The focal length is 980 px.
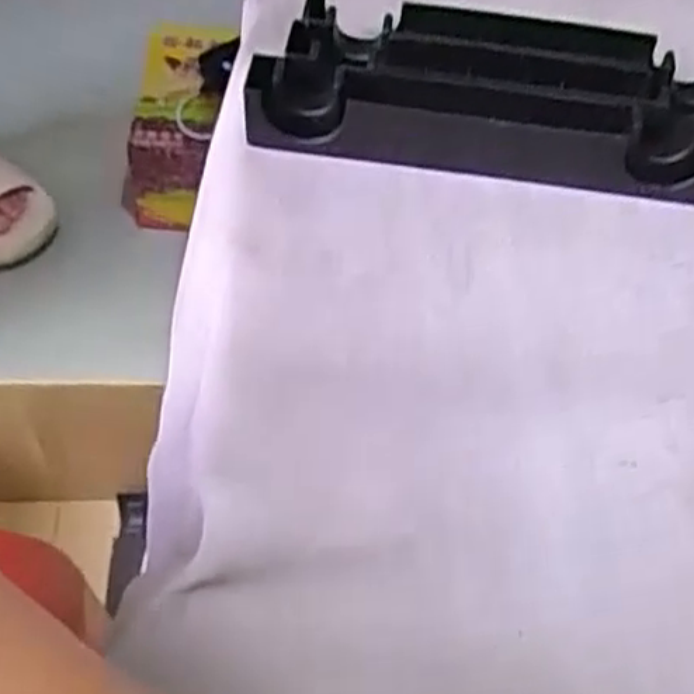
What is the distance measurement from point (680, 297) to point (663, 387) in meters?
0.044

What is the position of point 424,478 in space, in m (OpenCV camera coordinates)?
(0.026, 0.044, 0.324)

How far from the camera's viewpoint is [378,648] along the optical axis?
0.294 m

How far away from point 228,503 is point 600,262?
179 millimetres

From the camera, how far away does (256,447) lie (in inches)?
12.88

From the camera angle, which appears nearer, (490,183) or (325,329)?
(325,329)

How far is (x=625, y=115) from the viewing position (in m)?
0.407

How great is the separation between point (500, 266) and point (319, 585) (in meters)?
0.153

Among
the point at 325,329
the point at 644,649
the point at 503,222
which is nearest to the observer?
the point at 644,649

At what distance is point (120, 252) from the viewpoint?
3.508 feet

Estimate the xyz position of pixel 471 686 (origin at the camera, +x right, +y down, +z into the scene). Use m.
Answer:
(0.037, 0.102, 0.288)

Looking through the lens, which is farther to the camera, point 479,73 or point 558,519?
point 479,73

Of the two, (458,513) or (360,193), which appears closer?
(458,513)

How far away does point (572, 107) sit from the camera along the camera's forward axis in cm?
40.9

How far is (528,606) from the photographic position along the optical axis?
0.299m

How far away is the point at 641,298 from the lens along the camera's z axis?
376 mm

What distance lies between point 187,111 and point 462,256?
28.74 inches

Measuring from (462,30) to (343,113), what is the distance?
69 mm

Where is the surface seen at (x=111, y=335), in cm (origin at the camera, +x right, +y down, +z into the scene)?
(-24.9, -1.2, 104.9)

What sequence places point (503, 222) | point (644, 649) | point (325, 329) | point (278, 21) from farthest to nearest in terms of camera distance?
point (278, 21) → point (503, 222) → point (325, 329) → point (644, 649)

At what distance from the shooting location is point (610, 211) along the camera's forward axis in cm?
40.6

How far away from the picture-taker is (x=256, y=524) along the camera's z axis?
1.011ft

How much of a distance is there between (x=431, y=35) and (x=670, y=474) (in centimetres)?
21.6
